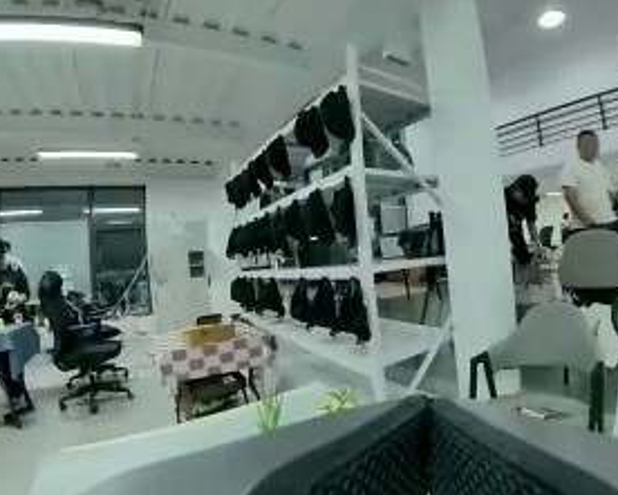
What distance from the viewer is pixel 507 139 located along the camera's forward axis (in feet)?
21.57

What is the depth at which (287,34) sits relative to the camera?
252.5 centimetres

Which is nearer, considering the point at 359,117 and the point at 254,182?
the point at 359,117

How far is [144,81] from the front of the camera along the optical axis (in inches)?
121.53

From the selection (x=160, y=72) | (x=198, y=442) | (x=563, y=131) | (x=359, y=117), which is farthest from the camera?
(x=563, y=131)

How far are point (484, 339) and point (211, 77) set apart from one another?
10.531ft

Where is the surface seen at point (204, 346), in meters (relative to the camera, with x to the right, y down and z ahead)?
(-0.604, 0.550, 1.961)

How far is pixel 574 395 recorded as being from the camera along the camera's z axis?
121.6 centimetres

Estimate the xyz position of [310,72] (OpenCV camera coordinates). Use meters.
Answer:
(-0.054, -1.508, 2.806)

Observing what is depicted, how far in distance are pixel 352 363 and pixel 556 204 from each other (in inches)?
302.48

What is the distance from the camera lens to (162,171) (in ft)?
16.37

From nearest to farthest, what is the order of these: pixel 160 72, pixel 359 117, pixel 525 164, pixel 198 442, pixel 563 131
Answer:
pixel 198 442 < pixel 359 117 < pixel 160 72 < pixel 563 131 < pixel 525 164

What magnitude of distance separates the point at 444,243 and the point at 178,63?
275.6cm

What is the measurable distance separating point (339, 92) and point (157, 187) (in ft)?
14.06

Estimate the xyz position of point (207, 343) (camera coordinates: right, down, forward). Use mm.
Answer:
(-592, 539, 1968)

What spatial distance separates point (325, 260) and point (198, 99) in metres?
2.51

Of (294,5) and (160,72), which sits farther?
(160,72)

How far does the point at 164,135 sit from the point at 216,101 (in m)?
0.85

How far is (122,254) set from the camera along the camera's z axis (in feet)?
15.64

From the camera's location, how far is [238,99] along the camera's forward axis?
11.844 ft

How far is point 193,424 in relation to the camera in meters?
0.69

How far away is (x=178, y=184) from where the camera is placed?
16.659ft

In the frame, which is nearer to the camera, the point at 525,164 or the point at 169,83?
the point at 169,83
